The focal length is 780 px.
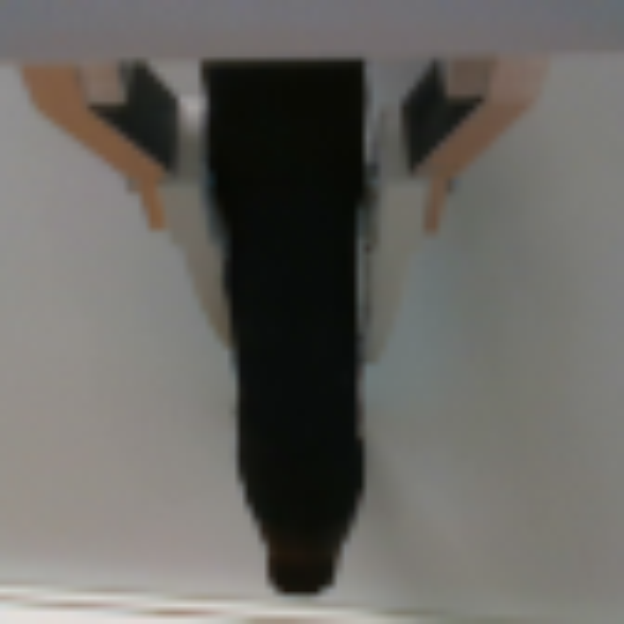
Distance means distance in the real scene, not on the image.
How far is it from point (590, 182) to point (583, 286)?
37 millimetres

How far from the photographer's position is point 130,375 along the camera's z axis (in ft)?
0.993

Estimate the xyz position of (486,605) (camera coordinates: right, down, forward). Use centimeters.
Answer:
(7.5, 13.1, 35.3)

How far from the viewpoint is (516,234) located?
0.267 m

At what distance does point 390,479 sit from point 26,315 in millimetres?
153

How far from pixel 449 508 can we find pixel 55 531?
0.550ft

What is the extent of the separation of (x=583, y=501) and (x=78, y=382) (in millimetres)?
208

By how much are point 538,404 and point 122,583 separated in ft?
0.658

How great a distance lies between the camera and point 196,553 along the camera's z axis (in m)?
0.344

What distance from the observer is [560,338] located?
11.13 inches

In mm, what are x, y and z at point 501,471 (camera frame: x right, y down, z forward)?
(73, 64, 315)

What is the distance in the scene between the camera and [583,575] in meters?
0.341

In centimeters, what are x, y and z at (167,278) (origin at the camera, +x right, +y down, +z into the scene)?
(-5.5, -1.3, 28.5)

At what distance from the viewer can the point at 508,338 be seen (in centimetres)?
28.4

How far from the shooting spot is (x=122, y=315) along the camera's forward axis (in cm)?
29.2

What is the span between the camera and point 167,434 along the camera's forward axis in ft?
1.035

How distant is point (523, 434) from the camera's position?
30.5 centimetres

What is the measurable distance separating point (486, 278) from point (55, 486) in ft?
0.642
